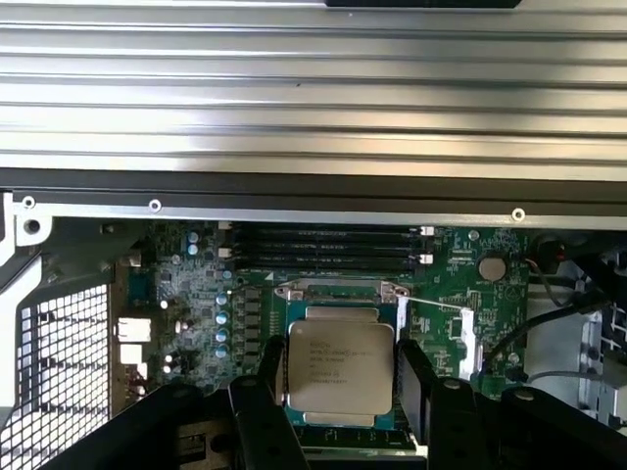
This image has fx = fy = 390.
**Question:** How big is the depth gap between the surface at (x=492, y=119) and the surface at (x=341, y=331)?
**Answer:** 16.9 centimeters

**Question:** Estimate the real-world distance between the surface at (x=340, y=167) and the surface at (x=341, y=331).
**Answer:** 19.6 centimeters

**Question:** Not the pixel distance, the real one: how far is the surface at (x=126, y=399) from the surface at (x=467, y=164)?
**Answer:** 32.5 centimeters

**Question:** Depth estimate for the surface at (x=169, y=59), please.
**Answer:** 31.5 centimeters

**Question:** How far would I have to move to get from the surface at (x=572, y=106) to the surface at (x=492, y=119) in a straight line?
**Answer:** 6.6 centimeters

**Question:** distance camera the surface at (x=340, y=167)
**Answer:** 31.7 centimeters

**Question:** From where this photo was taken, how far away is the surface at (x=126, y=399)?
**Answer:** 28.9 centimeters

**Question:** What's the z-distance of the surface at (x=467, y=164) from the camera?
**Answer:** 31.6 centimeters

